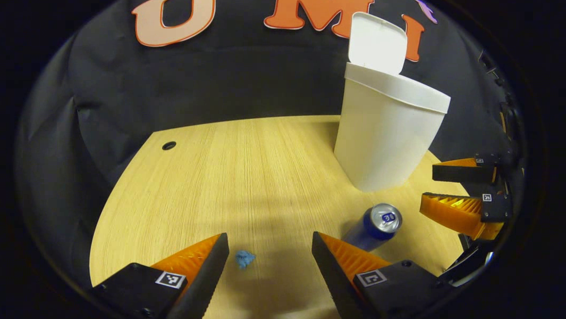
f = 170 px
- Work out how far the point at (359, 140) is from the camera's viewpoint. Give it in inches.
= 9.9
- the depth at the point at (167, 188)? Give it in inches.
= 10.2
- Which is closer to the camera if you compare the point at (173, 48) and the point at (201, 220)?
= point at (201, 220)
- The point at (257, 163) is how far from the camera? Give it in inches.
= 13.2
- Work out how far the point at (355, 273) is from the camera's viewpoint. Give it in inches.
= 2.9
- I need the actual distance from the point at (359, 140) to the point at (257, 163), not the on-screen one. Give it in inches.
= 7.7
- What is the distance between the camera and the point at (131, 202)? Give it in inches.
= 8.6
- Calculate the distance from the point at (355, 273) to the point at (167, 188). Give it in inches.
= 12.6
